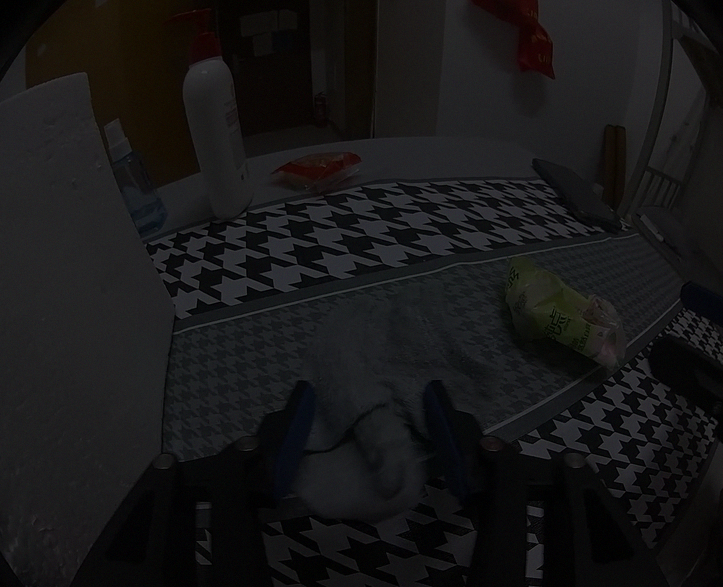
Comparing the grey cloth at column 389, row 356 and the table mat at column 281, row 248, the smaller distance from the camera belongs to the grey cloth.
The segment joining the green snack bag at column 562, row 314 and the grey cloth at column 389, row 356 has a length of 9.2 centimeters.
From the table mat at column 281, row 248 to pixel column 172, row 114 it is 175.5 centimeters.
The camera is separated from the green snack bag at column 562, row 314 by 12.0 centimeters.
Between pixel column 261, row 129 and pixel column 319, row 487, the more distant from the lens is pixel column 261, row 129.
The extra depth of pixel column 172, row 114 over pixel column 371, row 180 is 90.7 centimeters.
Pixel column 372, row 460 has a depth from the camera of 10.5 centimeters.
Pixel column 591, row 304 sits 12.5 centimeters from the camera.
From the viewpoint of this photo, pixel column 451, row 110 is 105.3 centimeters away.
